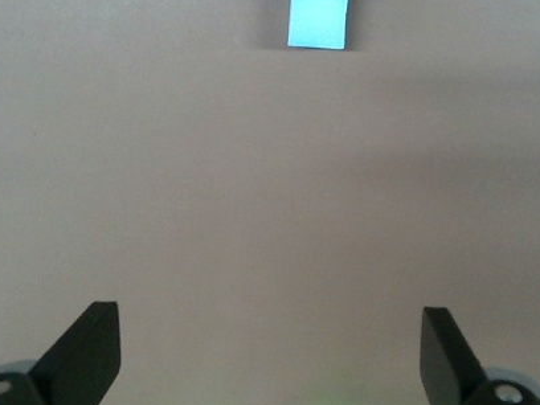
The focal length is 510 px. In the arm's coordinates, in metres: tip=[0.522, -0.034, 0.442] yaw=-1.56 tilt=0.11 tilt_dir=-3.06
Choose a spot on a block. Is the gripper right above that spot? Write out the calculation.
Block: at (319, 15)
Where the gripper would land: (291, 120)
Offset right in the picture ≈ 0.033 m
Offset up in the picture ≈ 0.116 m
Picture right, in the arm's axes = (cos(yaw), sin(yaw)) = (cos(-1.56), sin(-1.56)) = (0.011, -1.000)
Picture up, in the arm's axes = (-sin(yaw), cos(yaw)) = (1.000, 0.011)
Move = offset right × picture right + offset up × picture up = 0.033 × (0.011, -1.000) + 0.116 × (1.000, 0.011) = (0.116, -0.032) m
Target = tip + move = (0.522, -0.034) + (0.116, -0.032) = (0.638, -0.066) m
Length of the move = √(0.116² + (-0.032)²) = 0.120 m
Lined up (within 0.02 m)? 0.120 ≥ 0.02, so no
